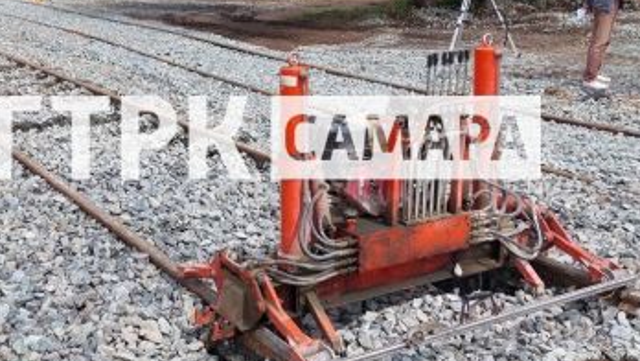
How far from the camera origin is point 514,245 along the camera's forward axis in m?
5.23

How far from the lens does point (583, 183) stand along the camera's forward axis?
7.53m

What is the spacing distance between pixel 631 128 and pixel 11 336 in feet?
22.2

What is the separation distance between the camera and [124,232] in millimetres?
6197

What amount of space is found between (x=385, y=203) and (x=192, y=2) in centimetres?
2373

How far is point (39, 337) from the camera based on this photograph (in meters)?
4.81

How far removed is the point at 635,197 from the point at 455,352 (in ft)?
9.98

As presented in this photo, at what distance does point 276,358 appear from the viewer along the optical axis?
445 cm

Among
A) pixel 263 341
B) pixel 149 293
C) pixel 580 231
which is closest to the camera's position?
pixel 263 341

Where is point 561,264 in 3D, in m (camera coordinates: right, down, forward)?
(1.35, 0.47, 5.44)

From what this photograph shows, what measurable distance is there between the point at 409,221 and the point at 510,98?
252 inches

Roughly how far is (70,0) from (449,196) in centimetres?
2618

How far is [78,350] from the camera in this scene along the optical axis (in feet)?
15.3

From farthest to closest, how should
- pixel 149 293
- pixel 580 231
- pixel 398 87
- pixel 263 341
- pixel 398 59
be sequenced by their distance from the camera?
pixel 398 59, pixel 398 87, pixel 580 231, pixel 149 293, pixel 263 341

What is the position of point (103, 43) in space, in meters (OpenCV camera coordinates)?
(-3.87, -2.45, 16.39)

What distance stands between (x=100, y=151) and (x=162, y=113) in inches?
51.4

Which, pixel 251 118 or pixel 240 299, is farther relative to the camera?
pixel 251 118

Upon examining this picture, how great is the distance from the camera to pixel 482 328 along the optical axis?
474 cm

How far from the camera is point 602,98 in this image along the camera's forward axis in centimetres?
1146

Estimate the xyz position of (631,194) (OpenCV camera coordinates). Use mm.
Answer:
(2318, 97, 7231)

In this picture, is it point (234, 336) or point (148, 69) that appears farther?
point (148, 69)

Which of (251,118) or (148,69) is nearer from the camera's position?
(251,118)

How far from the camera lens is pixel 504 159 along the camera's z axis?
821cm
